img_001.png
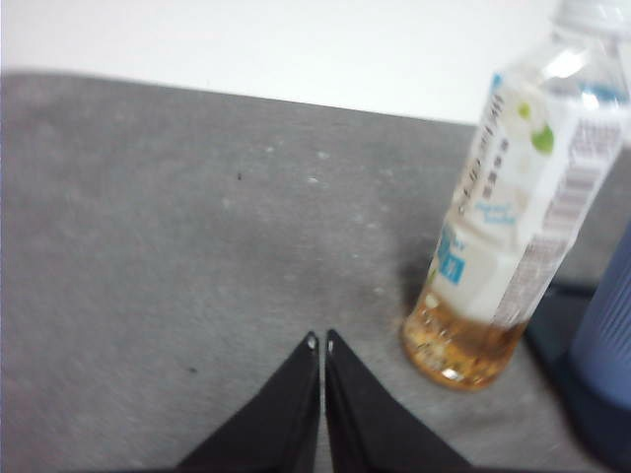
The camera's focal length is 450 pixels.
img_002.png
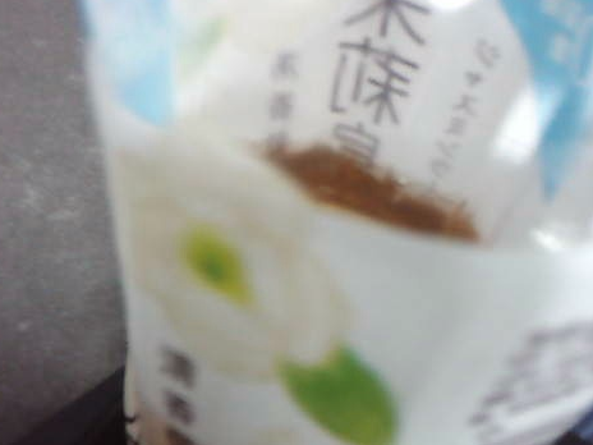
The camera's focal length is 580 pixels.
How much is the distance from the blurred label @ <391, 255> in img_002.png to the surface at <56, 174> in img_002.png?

About 156 mm.

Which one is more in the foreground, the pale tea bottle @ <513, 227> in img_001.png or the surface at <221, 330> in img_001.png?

The pale tea bottle @ <513, 227> in img_001.png.

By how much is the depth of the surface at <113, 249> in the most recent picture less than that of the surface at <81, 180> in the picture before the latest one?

155 mm.

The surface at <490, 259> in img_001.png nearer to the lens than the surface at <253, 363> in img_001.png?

Yes.

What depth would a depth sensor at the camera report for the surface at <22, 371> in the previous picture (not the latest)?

About 233 mm.

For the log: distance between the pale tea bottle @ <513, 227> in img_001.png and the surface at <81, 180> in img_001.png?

About 359 mm.

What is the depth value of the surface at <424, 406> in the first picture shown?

About 256 mm.

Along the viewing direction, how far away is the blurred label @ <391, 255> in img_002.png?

About 228 mm.

